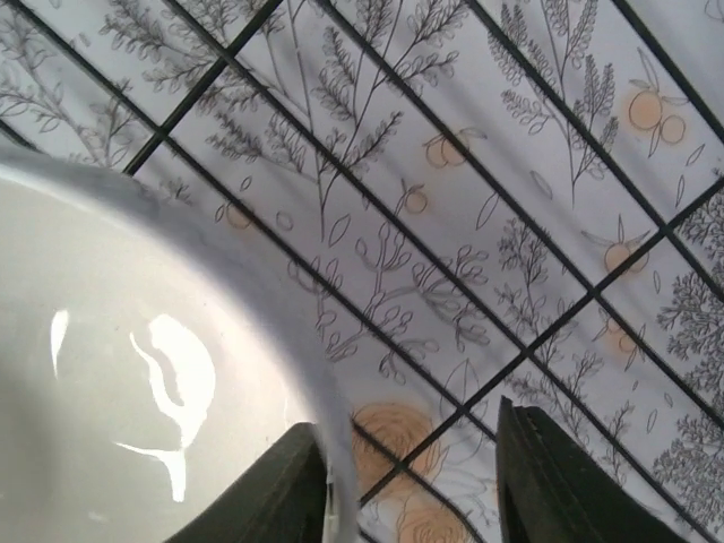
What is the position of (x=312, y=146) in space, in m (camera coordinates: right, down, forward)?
(-0.015, -0.038, 0.150)

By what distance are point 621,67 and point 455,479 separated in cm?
14.9

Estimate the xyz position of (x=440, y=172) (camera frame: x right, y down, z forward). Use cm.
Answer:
(2.5, -3.1, 15.1)

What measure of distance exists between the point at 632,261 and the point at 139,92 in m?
0.164

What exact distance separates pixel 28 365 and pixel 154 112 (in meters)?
0.090

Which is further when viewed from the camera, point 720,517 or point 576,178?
point 720,517

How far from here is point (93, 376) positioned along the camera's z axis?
0.160 meters

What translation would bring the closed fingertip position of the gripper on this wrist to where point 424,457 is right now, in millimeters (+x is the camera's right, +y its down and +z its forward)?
(13, 32, 79)

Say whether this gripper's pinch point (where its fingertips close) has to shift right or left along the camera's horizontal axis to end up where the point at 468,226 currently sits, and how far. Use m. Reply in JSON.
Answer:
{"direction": "right", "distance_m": 0.025}

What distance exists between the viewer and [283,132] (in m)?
0.150

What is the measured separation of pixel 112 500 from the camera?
0.172 meters

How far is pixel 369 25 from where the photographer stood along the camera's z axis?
0.466 feet

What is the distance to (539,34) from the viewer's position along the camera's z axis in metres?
0.141

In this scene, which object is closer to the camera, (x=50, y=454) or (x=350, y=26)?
(x=350, y=26)

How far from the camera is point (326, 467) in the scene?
0.071 meters

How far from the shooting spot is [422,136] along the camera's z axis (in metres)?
0.149

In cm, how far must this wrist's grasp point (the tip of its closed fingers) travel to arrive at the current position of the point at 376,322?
7.0

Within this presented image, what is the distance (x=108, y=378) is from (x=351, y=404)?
7.8 cm

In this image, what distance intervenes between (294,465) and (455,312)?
0.103 metres

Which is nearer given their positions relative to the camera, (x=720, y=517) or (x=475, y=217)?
(x=475, y=217)

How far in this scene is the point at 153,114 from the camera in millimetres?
150

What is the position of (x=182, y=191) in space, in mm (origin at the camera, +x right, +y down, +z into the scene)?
(-55, -25, 155)

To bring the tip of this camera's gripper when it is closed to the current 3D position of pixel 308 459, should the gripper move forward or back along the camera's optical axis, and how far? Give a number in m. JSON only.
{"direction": "back", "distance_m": 0.026}

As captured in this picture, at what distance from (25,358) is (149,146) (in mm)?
79

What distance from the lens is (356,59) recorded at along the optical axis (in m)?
0.144
